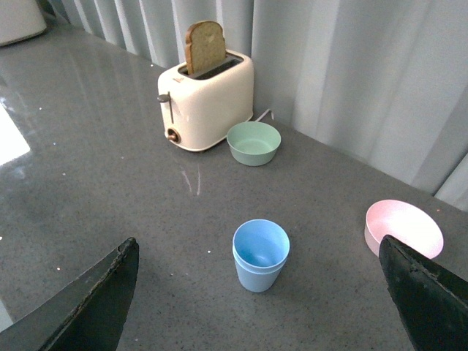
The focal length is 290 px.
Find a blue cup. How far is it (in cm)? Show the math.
Position in the image: (260, 241)
Edges: (261, 219), (261, 291)
Size in pixels = 291 - 219 = 72 px
Physical size: about 10.6 cm
Depth = focal length * physical size / size in pixels = 290 * 10.6 / 72 = 42.7 cm
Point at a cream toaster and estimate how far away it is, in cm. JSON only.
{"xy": [203, 102], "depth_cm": 58.4}
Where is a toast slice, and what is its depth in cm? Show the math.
Position in the image: (205, 47)
Edges: (201, 21), (208, 68)
Size in pixels = sqrt((208 - 201)^2 + (68 - 21)^2) = 48 px
Physical size: about 9.2 cm
Depth = focal length * physical size / size in pixels = 290 * 9.2 / 48 = 55.6 cm
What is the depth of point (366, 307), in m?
0.43
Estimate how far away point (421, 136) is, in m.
0.55
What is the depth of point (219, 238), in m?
0.51
